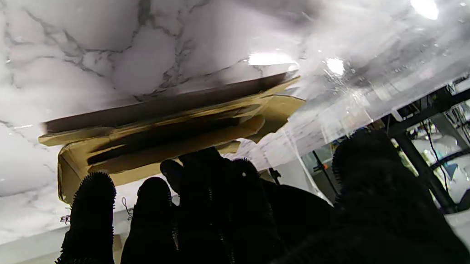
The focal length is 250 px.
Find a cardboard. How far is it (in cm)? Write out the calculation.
Position in the image: (119, 140)
Edge pixels: (58, 163), (277, 93)
Size in the image = sqrt((277 - 58)^2 + (163 - 93)^2) = 230 px
Actual size: about 18.3 cm
Depth = focal length * actual size / size in the image = 250 * 18.3 / 230 = 19.9 cm
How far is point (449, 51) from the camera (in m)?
0.343
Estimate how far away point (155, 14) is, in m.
0.100
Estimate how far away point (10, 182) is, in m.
0.192
